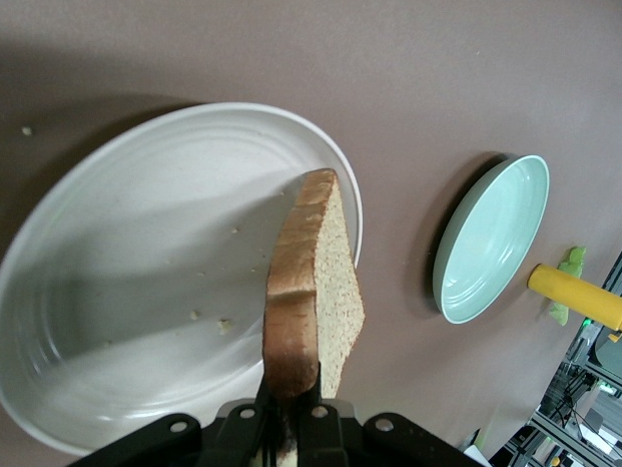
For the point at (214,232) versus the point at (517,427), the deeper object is the point at (517,427).
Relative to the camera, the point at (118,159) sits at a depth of 168mm.
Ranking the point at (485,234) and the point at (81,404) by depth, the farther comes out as the point at (485,234).
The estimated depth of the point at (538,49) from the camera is 363mm.
